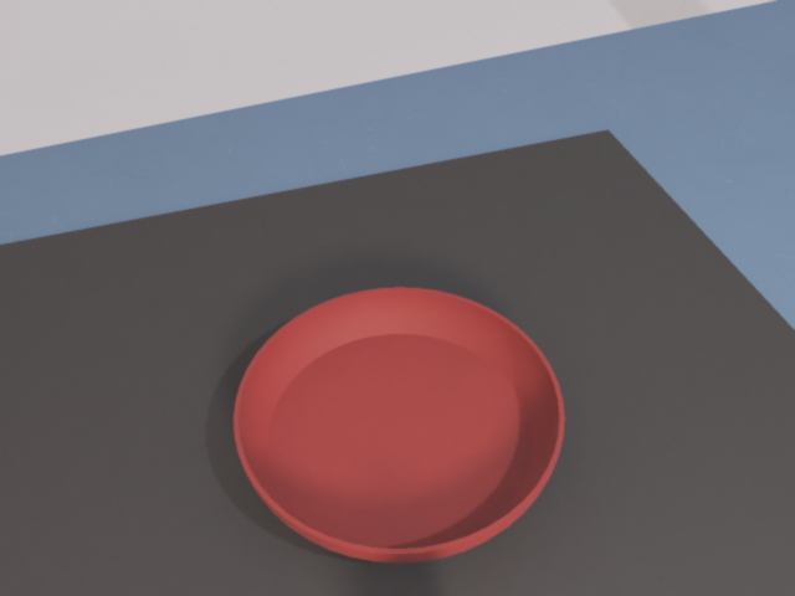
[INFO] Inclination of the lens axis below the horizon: 45°
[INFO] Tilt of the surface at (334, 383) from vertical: 90°
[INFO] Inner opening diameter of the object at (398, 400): 14 cm
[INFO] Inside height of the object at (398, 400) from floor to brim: 2 cm
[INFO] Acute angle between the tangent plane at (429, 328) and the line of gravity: 39°
